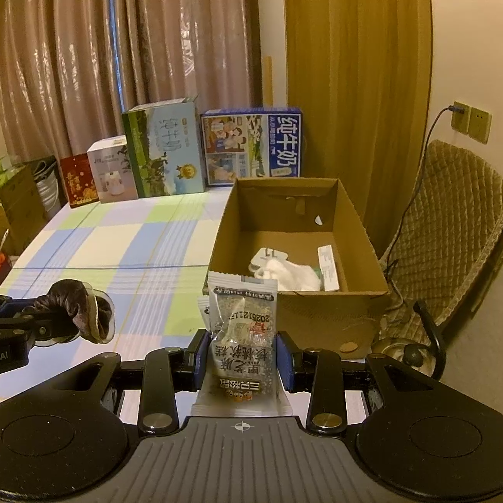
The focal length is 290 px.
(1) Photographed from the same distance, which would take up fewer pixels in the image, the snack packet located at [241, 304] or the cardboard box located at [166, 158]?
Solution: the snack packet
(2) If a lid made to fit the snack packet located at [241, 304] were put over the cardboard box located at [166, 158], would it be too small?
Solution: yes
